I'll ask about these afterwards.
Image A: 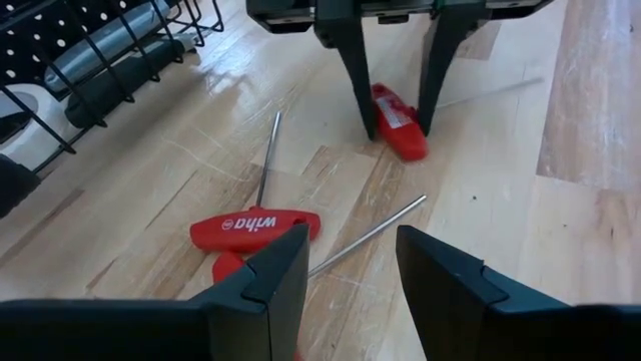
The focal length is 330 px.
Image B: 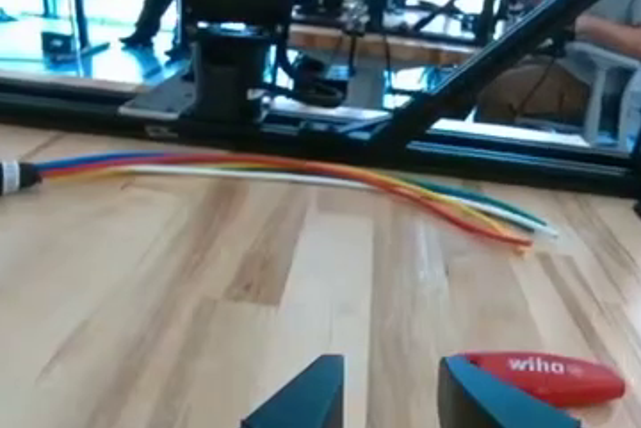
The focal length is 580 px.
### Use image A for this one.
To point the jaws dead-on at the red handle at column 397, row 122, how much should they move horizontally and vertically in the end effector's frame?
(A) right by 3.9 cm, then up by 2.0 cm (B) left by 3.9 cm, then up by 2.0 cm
A

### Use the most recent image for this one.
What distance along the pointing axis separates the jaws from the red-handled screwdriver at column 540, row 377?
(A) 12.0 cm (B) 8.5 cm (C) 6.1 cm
A

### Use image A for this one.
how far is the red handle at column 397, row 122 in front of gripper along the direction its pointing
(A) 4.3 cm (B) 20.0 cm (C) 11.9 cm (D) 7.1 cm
C

